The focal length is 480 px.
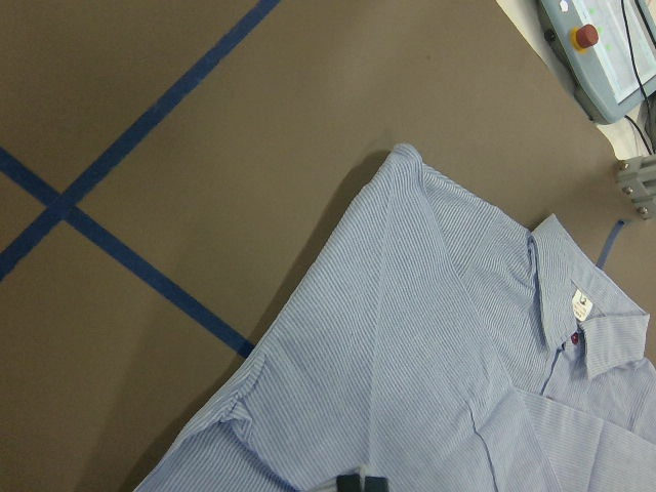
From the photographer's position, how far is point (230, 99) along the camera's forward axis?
320mm

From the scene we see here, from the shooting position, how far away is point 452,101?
1.378 feet

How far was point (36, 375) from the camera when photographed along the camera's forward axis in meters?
0.250

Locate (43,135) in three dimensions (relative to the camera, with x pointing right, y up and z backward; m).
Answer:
(-0.159, 0.063, -0.265)

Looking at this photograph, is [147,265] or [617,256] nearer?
[147,265]

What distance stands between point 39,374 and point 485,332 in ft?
1.061

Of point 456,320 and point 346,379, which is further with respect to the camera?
point 456,320

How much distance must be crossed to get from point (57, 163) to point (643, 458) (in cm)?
58.3

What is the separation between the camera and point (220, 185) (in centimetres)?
31.0

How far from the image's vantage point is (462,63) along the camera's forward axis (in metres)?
0.432

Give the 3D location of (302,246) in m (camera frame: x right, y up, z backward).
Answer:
(-0.018, 0.002, -0.333)

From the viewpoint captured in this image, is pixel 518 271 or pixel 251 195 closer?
pixel 251 195

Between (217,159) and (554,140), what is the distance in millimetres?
347

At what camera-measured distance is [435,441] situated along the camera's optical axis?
357mm

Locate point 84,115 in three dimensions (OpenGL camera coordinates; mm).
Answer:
(-142, 78, -276)

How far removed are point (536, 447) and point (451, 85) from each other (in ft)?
1.069

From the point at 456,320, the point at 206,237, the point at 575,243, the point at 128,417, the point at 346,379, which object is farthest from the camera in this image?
the point at 575,243

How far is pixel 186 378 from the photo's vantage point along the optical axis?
0.934 feet

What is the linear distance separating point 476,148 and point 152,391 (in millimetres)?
328

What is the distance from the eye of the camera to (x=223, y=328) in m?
0.300

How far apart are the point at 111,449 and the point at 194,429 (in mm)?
44

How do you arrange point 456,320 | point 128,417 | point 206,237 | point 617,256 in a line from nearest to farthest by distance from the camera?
point 128,417 → point 206,237 → point 456,320 → point 617,256

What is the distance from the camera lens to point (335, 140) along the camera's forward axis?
355 millimetres
